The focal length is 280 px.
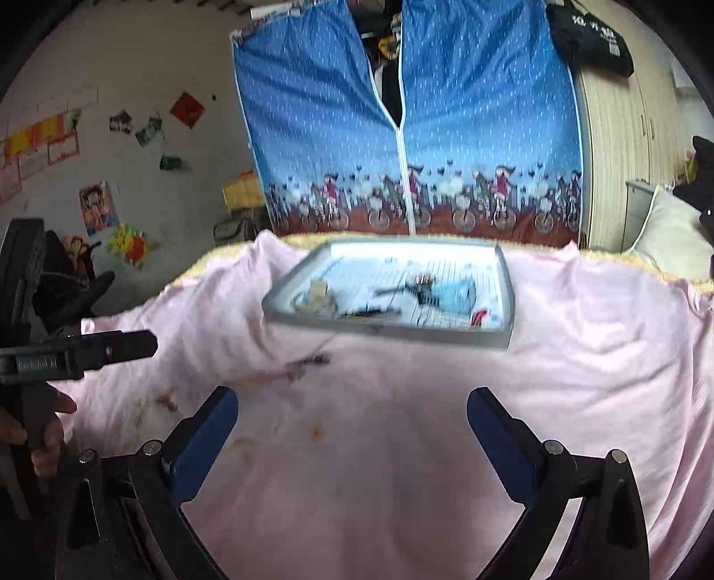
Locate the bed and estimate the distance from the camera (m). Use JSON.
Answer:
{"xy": [579, 379], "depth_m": 0.205}

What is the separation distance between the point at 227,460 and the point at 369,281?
343 millimetres

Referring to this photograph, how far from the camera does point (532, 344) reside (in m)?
0.27

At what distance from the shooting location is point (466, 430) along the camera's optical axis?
20.3cm

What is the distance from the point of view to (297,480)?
0.549 feet

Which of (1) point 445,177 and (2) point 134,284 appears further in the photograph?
(2) point 134,284

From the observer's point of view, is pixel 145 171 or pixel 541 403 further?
pixel 145 171

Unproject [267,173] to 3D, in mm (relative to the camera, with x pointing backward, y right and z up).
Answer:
(-1219, -433, 697)

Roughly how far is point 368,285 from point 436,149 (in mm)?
779

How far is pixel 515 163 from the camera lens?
0.78 meters

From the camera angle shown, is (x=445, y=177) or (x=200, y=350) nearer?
(x=200, y=350)

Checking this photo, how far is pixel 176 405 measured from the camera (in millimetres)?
223

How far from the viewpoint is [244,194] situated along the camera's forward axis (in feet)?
5.03

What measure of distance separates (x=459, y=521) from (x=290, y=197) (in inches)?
53.80

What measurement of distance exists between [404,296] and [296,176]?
3.412 feet

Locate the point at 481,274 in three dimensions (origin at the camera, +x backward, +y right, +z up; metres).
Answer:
(-0.416, 0.213, 0.061)

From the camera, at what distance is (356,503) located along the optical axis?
0.501 feet

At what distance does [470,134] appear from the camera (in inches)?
31.26
